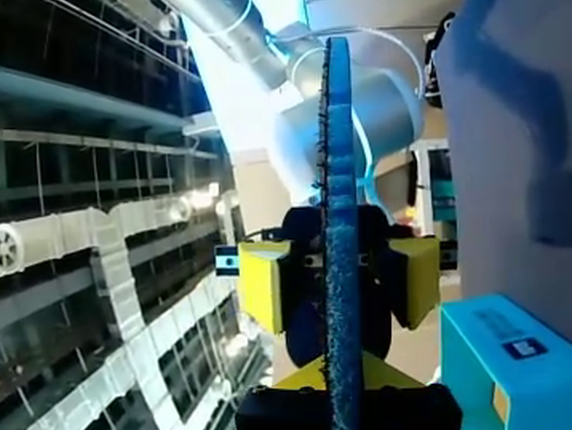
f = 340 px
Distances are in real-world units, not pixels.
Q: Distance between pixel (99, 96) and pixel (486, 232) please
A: 17.7ft
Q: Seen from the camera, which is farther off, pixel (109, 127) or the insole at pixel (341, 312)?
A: Pixel (109, 127)
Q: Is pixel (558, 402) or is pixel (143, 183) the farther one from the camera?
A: Pixel (143, 183)
